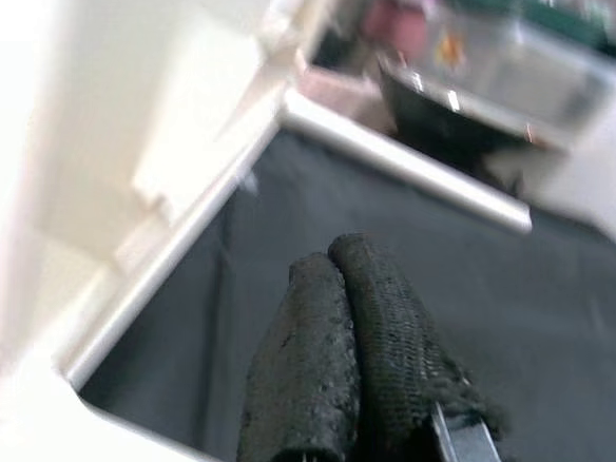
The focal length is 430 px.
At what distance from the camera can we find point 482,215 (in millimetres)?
560

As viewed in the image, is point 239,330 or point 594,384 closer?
point 239,330

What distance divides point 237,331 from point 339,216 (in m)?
0.192

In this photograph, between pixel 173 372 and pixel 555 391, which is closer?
pixel 173 372

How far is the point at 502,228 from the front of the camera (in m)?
0.553

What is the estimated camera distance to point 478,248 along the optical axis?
18.58 inches

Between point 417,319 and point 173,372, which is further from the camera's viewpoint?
point 173,372

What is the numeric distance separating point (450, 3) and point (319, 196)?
1.928 feet

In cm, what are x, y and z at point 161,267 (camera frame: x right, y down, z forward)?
(-8.6, 2.1, 25.5)

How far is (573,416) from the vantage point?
29.1 cm

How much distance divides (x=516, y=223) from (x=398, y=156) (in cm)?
18.6

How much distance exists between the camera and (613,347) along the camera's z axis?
1.298ft

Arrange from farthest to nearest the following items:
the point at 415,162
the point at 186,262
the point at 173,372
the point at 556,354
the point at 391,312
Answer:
the point at 415,162, the point at 556,354, the point at 186,262, the point at 173,372, the point at 391,312

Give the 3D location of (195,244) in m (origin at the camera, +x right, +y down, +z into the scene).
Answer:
(-0.074, 0.009, 0.287)

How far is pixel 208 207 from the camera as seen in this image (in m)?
0.328

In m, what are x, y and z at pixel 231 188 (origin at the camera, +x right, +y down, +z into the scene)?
(-0.065, -0.036, 0.369)

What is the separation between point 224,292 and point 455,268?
9.52 inches

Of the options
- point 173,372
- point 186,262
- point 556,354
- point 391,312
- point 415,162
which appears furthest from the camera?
point 415,162

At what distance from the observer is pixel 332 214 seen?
1.328 feet

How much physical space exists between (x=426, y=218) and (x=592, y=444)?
10.30 inches

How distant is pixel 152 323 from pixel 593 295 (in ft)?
1.567

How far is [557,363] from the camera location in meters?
0.340

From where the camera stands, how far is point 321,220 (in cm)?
38.7
